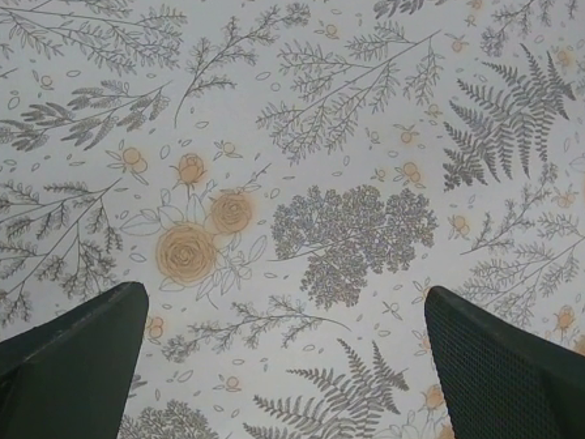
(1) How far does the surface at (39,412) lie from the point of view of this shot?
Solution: Roughly 87 millimeters from the viewpoint.
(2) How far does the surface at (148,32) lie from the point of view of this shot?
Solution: Roughly 334 millimeters from the viewpoint.
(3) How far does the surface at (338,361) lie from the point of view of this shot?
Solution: Roughly 368 millimeters from the viewpoint.
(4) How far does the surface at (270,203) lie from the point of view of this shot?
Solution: Roughly 356 millimeters from the viewpoint.
